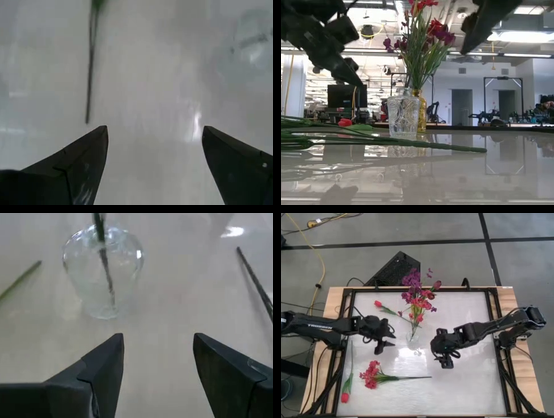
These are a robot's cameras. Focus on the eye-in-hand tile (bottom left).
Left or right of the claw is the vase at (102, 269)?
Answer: Left
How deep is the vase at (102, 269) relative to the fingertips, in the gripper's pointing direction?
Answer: 6.8 centimetres
